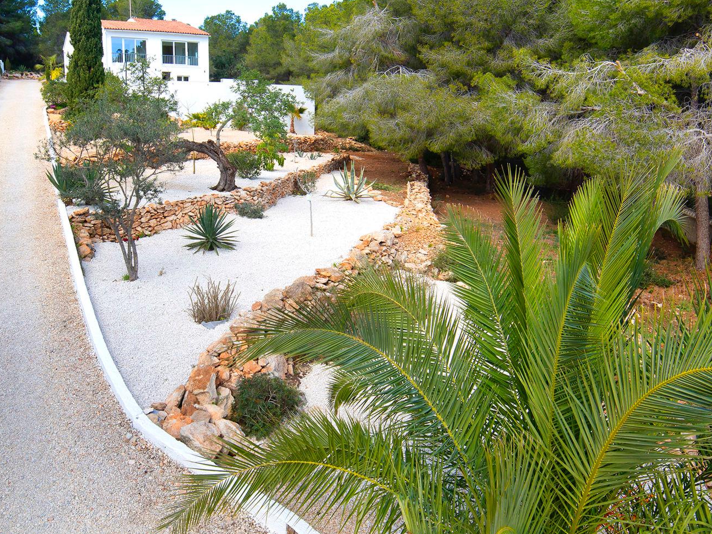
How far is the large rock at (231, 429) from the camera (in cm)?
503.5
